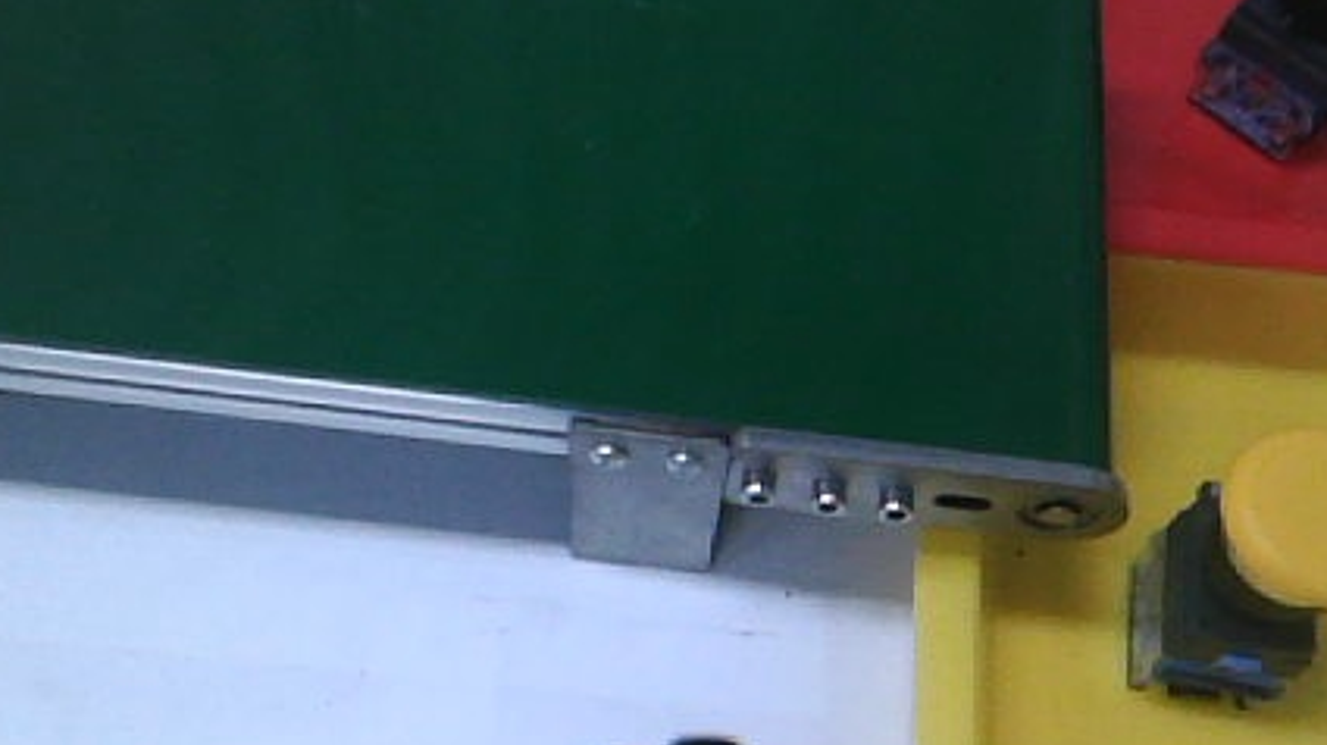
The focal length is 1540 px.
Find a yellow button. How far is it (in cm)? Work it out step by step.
Location: (1325, 533)
Edge pixels: (1320, 430), (1320, 608)
Apparent span = 608 - 430 = 178 px
Real span: about 3.7 cm
Distance = focal length * real span / apparent span = 1540 * 3.7 / 178 = 32.0 cm
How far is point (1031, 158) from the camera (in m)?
0.34
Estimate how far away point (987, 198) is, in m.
0.34
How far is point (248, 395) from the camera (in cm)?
31.7
